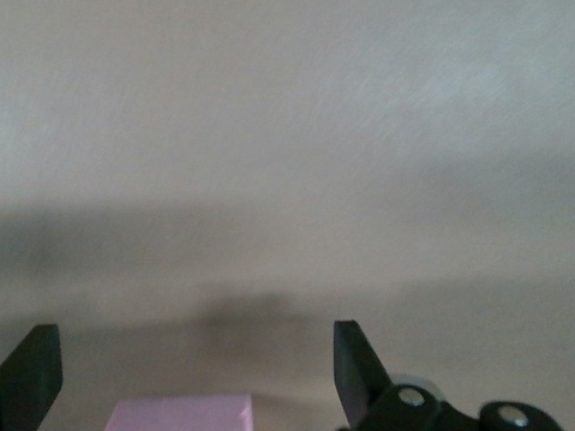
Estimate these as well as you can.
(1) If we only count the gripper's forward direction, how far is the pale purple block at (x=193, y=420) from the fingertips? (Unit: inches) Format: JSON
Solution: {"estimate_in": 1.1}
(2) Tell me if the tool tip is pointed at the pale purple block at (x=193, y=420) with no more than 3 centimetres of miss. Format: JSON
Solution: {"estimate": false}
